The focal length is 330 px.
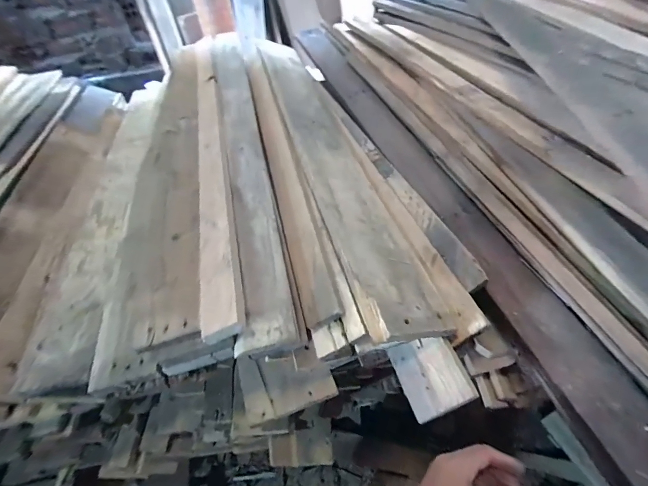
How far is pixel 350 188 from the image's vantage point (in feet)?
2.227

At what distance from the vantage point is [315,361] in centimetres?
51.3

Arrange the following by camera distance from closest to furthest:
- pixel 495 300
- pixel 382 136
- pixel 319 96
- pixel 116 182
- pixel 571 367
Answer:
pixel 571 367 → pixel 495 300 → pixel 116 182 → pixel 382 136 → pixel 319 96

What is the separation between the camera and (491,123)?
2.589 ft

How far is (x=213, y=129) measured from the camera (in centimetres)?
71.1

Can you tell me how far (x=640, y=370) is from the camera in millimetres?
472

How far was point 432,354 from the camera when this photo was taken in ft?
1.699

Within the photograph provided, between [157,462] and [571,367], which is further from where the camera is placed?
[157,462]

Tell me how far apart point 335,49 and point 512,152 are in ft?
2.426

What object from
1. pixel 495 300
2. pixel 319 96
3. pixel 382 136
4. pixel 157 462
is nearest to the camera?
pixel 495 300

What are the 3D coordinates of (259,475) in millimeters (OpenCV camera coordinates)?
(-234, 839, 1227)

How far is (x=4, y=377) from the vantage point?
1.780 feet

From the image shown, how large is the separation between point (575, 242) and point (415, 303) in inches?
12.08

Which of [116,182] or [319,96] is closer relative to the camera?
[116,182]

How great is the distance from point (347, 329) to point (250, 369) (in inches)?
8.13

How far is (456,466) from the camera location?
1.252ft

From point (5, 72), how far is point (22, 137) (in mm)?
246

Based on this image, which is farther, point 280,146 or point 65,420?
point 280,146

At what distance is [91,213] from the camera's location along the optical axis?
0.701m

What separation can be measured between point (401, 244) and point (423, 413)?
0.273 m

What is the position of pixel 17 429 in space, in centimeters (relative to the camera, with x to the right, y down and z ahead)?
(-57.0, 34.5, 61.5)

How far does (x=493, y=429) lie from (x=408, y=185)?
1014 mm

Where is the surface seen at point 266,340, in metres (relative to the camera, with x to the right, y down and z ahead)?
(-0.075, 0.125, 0.434)
